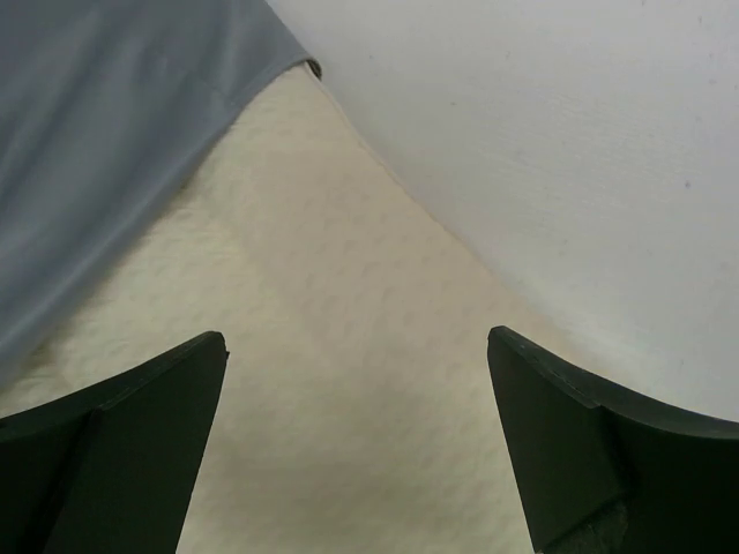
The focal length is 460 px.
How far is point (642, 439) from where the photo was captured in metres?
0.065

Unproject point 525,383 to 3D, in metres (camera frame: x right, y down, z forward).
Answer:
(0.039, 0.026, 0.114)

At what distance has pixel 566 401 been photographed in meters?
0.090

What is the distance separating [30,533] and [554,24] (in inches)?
16.64

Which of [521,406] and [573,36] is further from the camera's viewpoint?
[573,36]

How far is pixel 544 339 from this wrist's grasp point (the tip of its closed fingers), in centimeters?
18.6

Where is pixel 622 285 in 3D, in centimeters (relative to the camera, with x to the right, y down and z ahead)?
(17.3, 0.4, 31.3)

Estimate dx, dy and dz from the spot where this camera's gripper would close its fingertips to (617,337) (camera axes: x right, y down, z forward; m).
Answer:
(0.170, 0.019, 0.156)

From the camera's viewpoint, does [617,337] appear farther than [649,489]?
Yes

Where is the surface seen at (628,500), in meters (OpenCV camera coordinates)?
(0.039, 0.033, 0.069)

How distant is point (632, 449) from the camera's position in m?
0.067

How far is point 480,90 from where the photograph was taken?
0.351 m

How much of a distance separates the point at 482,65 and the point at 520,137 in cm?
6.8

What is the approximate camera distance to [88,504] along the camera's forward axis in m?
0.079

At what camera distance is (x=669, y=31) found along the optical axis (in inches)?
13.71

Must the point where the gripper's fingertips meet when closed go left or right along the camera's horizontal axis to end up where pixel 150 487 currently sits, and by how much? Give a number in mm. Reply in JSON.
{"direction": "left", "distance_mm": 43}

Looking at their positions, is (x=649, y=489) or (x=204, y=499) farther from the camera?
(x=204, y=499)

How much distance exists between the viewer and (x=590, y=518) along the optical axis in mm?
81

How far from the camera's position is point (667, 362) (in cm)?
29.9

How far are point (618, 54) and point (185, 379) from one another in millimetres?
386

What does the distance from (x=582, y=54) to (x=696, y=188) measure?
13.2cm

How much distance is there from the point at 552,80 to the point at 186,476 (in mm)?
359

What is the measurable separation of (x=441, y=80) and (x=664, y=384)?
26.9 cm

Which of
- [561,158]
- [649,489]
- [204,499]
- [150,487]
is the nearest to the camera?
[649,489]

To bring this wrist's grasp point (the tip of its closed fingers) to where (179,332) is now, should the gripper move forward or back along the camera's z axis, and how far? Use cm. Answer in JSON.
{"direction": "forward", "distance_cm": 11.6}

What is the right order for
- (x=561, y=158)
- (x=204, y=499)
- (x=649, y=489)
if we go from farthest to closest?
(x=561, y=158)
(x=204, y=499)
(x=649, y=489)

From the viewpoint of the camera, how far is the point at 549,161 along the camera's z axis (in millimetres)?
335
